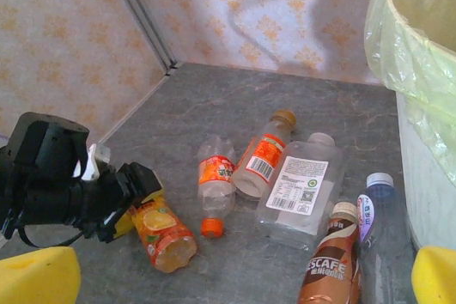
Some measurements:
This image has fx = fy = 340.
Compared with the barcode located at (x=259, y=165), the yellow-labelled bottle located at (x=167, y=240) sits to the left in the photo.
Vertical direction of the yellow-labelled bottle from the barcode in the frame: down
